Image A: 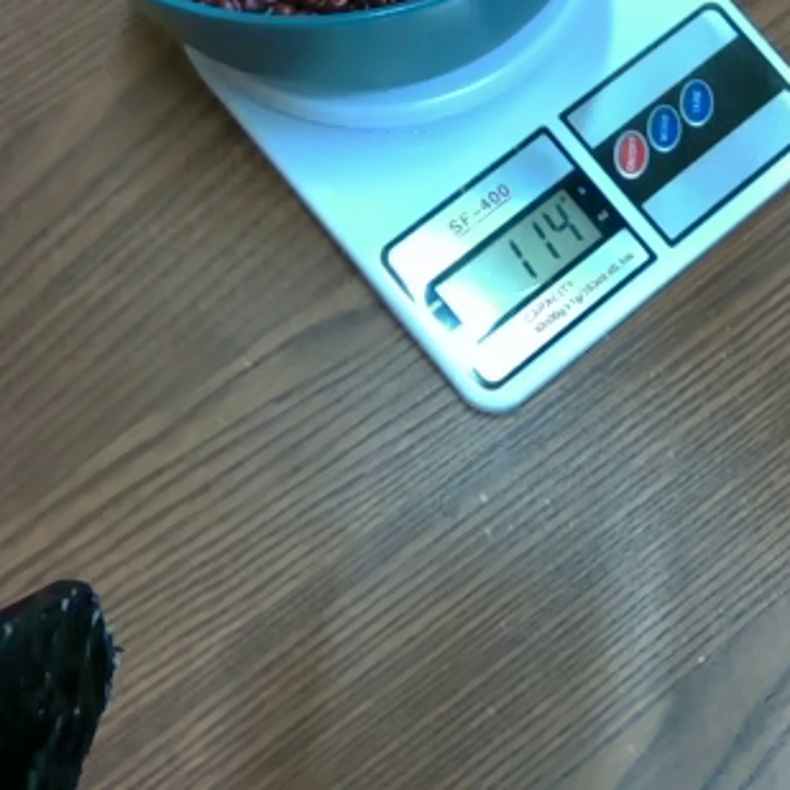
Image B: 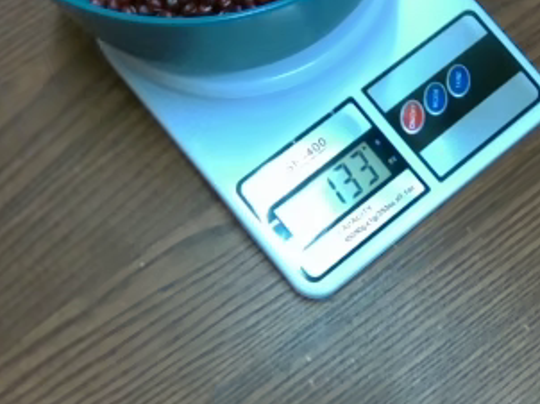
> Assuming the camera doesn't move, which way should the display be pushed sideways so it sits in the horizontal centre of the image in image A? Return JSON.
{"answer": "left"}
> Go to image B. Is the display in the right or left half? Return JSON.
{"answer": "right"}
